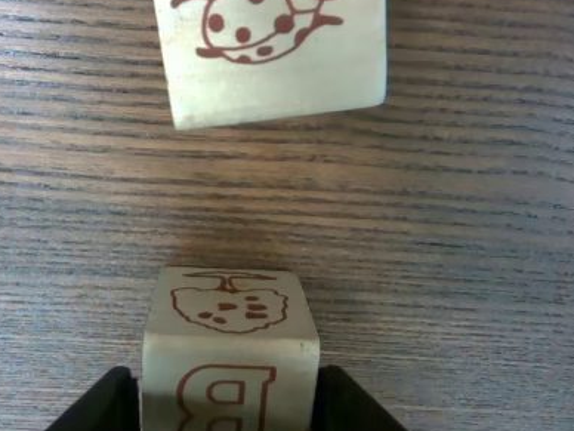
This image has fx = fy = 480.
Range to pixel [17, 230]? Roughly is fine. about 10 cm
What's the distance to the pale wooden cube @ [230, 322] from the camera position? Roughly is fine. about 9 cm
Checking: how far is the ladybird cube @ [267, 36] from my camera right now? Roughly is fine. about 6 cm
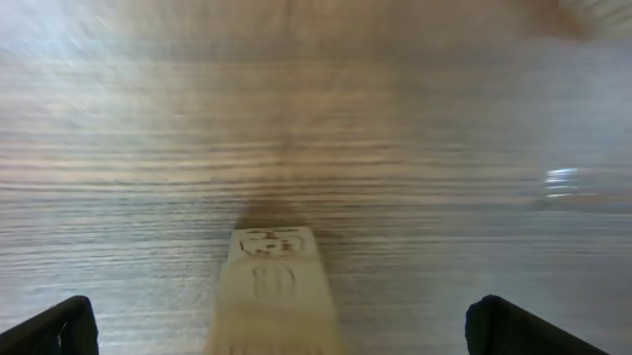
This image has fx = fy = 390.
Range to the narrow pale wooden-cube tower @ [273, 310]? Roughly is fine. about 10 cm
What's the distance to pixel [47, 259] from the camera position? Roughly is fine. about 15 cm
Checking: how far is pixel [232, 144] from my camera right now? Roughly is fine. about 14 cm
